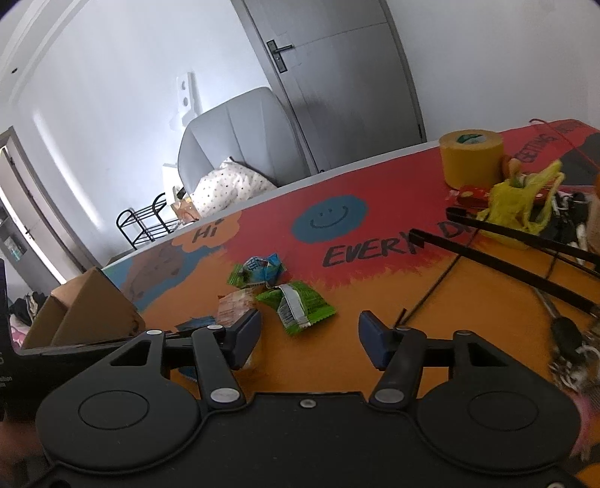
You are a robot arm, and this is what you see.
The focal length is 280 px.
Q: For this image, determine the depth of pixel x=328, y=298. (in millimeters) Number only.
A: 243
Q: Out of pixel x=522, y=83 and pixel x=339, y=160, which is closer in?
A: pixel x=522, y=83
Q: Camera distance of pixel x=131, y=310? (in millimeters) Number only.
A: 276
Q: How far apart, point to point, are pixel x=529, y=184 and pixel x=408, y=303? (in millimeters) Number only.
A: 150
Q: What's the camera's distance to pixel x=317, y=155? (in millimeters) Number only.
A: 1894
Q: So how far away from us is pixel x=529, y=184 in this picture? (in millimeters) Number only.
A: 180
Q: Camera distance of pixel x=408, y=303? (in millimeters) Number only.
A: 207
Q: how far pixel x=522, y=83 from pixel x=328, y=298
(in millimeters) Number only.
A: 806
